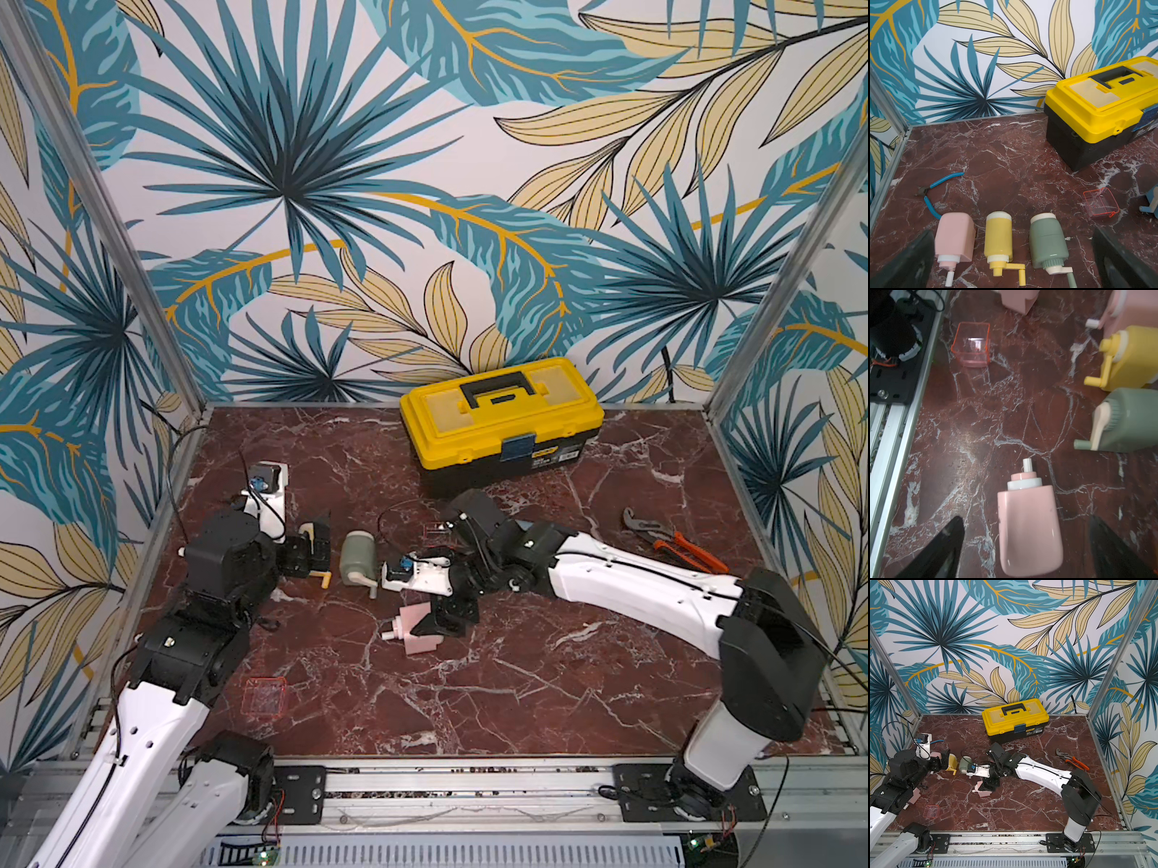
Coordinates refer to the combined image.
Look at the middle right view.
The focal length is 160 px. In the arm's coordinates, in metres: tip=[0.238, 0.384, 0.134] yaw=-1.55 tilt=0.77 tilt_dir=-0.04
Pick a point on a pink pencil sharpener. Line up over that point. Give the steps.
Pink pencil sharpener: at (1029, 526)
Where the gripper would land: (1023, 511)
Gap right in the image ≈ 0.006 m
Gap up in the image ≈ -0.011 m
Image right, in the arm's axes = (cos(yaw), sin(yaw)) = (cos(-1.55), sin(-1.55)) = (0.021, -1.000)
Image up, in the arm's axes = (-sin(yaw), cos(yaw)) = (1.000, 0.021)
Move = gap right · image right + gap up · image up = 0.006 · (0.021, -1.000) + (-0.011) · (1.000, 0.021) = (-0.011, -0.006) m
Goal = tip + move = (0.238, 0.384) + (-0.011, -0.006) = (0.227, 0.378) m
Length of the move = √((-0.011)² + (-0.006)²) = 0.013 m
Lined up before the move (within 0.02 m)? 0.013 < 0.02, so yes
